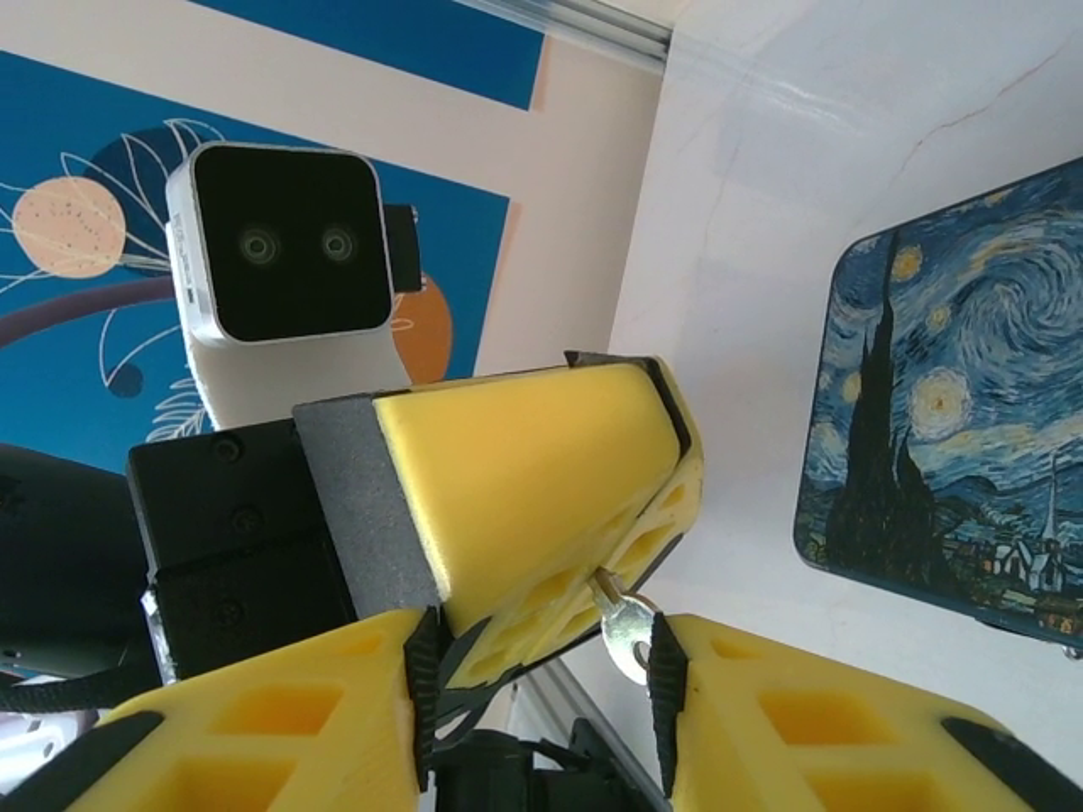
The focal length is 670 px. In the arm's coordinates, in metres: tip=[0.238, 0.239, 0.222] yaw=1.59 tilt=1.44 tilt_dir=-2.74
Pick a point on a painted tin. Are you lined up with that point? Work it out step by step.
Painted tin: at (948, 406)
Where the gripper would land if it went straight down: (547, 643)
Offset right in the picture ~ -0.017 m, ignoring height (the point only appears right of the landing spot because of the viewpoint)
Offset up in the picture ~ 0.097 m
Picture right, in the arm's axes = (cos(yaw), sin(yaw)) = (cos(1.59), sin(1.59)) = (-0.019, 1.000)
Picture up, in the arm's axes = (-sin(yaw), cos(yaw)) = (-1.000, -0.019)
Move = offset right * picture right + offset up * picture up = -0.017 * (-0.019, 1.000) + 0.097 * (-1.000, -0.019) = (-0.097, -0.019) m
Goal = tip + move = (0.238, 0.239) + (-0.097, -0.019) = (0.141, 0.220) m
Length of the move = sqrt((-0.097)**2 + (-0.019)**2) = 0.099 m
Lined up (within 0.02 m)? 0.099 >= 0.02, so no
